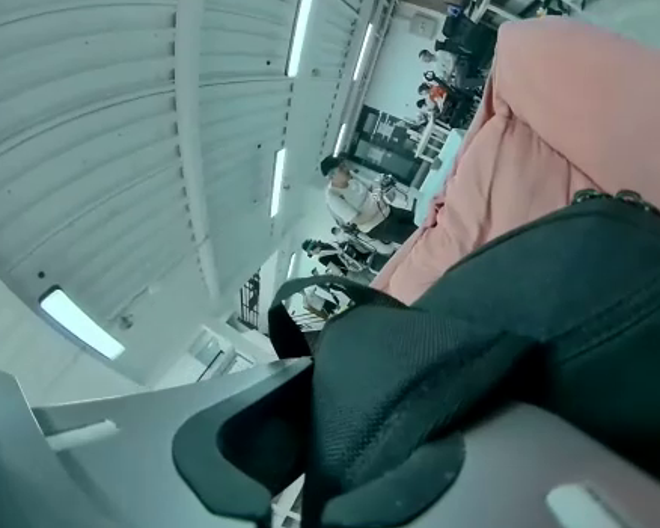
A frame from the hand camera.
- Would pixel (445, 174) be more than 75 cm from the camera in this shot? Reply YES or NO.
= YES
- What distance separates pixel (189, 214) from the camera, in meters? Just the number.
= 2.52
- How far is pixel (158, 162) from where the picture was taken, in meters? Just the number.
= 1.75
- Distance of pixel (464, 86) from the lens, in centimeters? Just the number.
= 276
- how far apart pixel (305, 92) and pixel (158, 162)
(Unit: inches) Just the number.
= 112
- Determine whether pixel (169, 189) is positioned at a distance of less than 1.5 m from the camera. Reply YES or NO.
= NO
